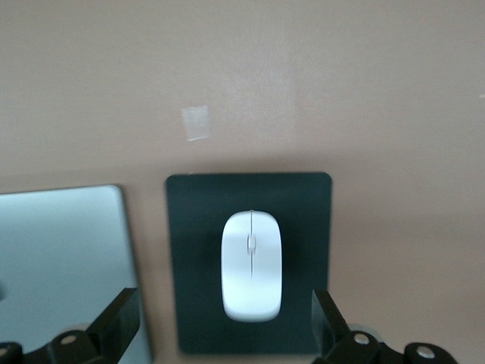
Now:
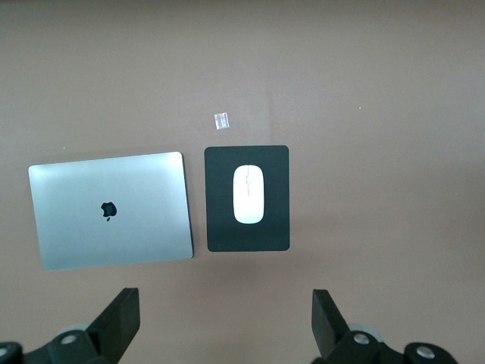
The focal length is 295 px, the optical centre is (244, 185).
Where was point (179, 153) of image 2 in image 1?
[114, 188]
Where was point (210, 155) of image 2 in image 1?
[177, 191]
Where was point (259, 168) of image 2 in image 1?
[273, 219]
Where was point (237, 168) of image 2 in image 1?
[230, 219]
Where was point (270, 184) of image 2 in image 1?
[293, 247]
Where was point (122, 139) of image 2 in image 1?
[3, 159]
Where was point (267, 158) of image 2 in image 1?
[289, 196]
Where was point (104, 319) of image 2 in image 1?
on the gripper
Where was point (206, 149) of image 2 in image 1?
[169, 179]
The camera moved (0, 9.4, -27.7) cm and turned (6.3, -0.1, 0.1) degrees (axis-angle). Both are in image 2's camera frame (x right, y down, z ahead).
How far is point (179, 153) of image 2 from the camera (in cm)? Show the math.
Match in image 1: (114, 188)
Lens distortion: small
Without the rotation = (114, 188) rotated by (-6.3, 0.1, -0.1) degrees = (114, 221)
Shift in y = 221 - 153 = 68 px
Pixels from centre = 221 - 185 = 36 px
Depth = (focal length * move down - pixels from centre * move ahead) / shift = (295 * 9.4 - 36 * (-27.7)) / 68 = (2773 - (-997.2)) / 68 = 3770.2 / 68 = 55.4 cm
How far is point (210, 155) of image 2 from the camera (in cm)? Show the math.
Match in image 1: (177, 191)
Lens distortion: small
Without the rotation = (177, 191) rotated by (-6.3, 0.1, -0.1) degrees = (177, 224)
Shift in y = 224 - 155 = 69 px
Pixels from centre = 224 - 185 = 39 px
Depth = (focal length * move down - pixels from centre * move ahead) / shift = (295 * 9.4 - 39 * (-27.7)) / 69 = (2773 - (-1080.3)) / 69 = 3853.3 / 69 = 55.8 cm
